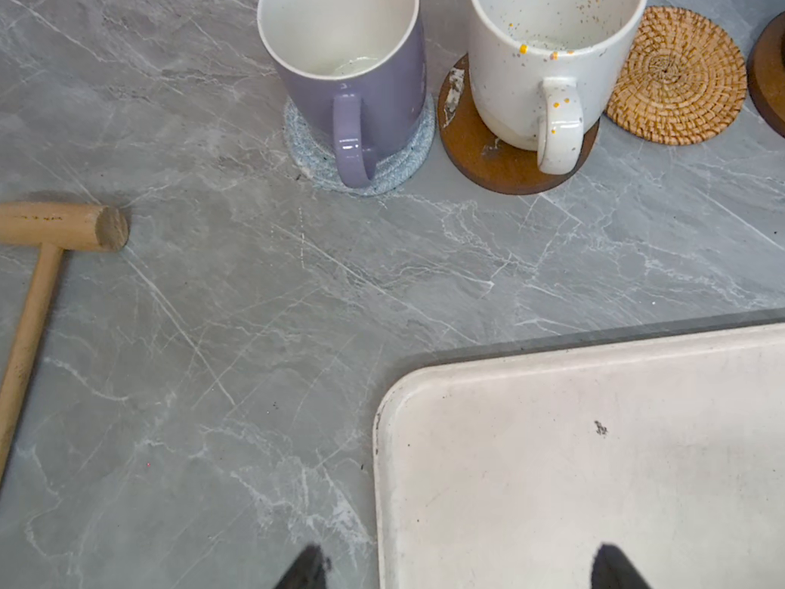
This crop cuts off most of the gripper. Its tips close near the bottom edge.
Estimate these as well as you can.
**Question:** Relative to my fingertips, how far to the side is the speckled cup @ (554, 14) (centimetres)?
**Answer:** 5.9 centimetres to the right

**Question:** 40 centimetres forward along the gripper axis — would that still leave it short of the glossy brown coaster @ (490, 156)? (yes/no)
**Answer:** no

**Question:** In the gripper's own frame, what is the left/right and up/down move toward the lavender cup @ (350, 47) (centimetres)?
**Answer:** 7.5 centimetres to the left; 6.8 centimetres up

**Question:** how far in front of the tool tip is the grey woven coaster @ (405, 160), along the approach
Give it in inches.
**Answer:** 10.9 inches

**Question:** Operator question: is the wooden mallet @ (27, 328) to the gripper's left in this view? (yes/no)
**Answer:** yes

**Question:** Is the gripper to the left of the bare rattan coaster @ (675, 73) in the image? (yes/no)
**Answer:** yes

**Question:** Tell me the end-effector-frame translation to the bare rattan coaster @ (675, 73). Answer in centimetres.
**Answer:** 14.8 centimetres to the right; 5.2 centimetres up; 31.6 centimetres forward

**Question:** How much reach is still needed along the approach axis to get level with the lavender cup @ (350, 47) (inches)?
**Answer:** 12.2 inches

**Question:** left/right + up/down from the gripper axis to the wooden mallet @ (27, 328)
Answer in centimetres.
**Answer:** 26.1 centimetres to the left; 7.0 centimetres down

